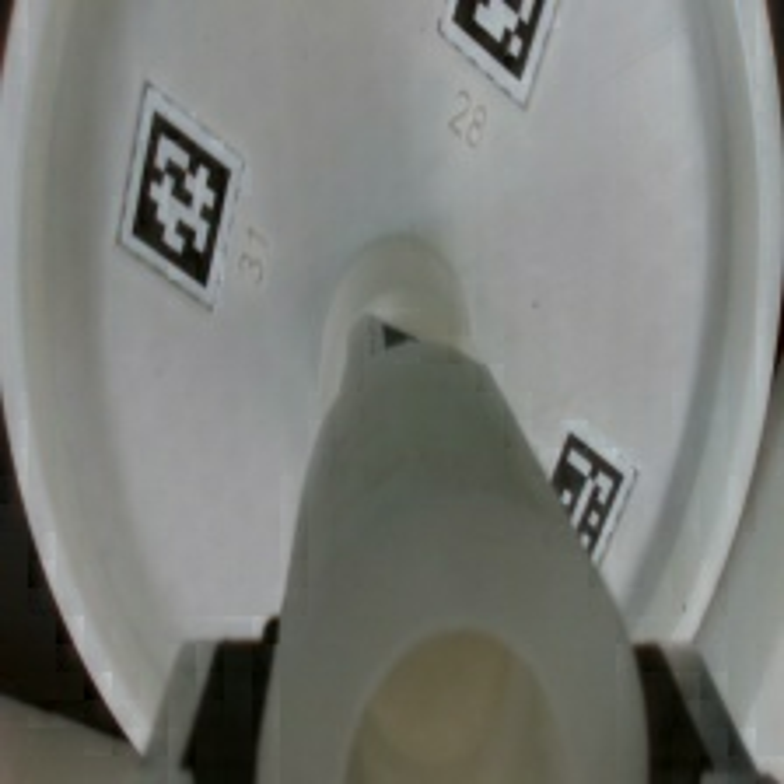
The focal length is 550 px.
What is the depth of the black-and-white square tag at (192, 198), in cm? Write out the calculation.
Real size ≈ 2.6 cm
Opposite edges: (130, 186), (233, 206)
Apparent size = sqrt((233 - 130)^2 + (206 - 186)^2) = 105 px
Depth = focal length * real size / apparent size = 550 * 2.6 / 105 = 13.6 cm
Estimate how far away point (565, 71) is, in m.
0.142
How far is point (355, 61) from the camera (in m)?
0.138
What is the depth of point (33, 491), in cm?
15.7
